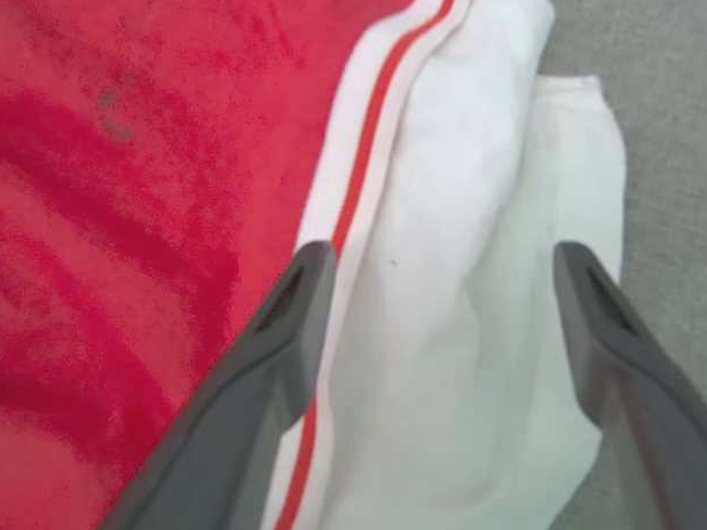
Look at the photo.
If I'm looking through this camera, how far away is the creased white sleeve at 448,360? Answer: ~11.5 centimetres
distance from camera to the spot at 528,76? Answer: ~12.2 centimetres
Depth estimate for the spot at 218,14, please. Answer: ~14.4 centimetres
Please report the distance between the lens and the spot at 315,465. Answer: ~11.7 centimetres
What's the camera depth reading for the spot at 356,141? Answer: ~12.1 centimetres
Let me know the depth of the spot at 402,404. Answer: ~11.6 centimetres
